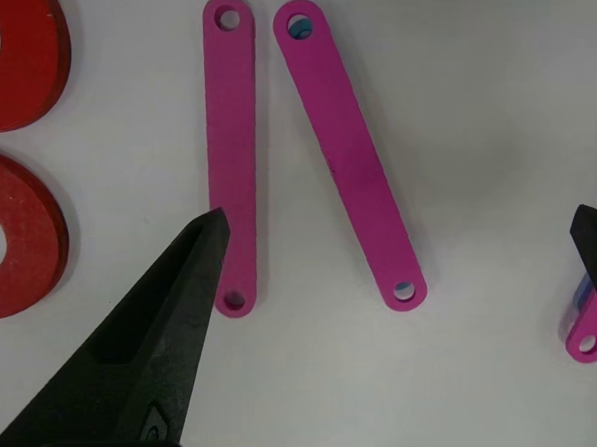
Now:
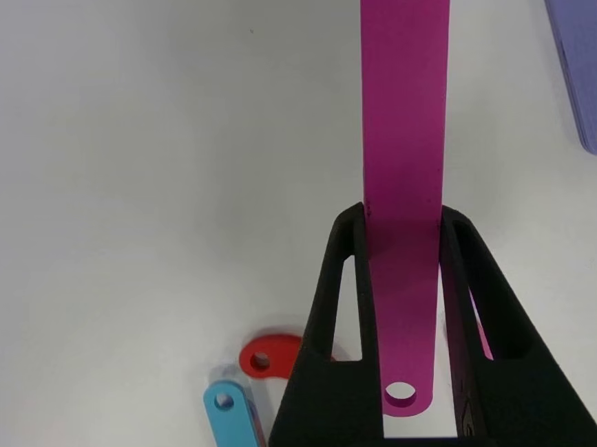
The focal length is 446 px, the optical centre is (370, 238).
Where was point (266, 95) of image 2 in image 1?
out of view
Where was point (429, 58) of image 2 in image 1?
moved
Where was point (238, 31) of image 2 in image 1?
out of view
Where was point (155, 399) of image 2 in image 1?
out of view
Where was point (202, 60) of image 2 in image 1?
out of view
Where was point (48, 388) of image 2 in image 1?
out of view
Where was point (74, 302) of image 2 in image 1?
out of view
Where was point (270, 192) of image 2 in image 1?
out of view
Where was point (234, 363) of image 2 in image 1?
out of view
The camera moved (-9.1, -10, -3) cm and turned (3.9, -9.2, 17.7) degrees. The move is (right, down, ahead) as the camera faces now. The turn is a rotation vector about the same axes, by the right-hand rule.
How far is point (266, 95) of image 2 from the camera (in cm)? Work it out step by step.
In image 1: out of view, so can't triangulate
Estimated depth: about 19.8 cm
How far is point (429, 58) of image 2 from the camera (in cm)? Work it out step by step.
In image 1: it moved, so can't triangulate
Estimated depth: about 10.9 cm
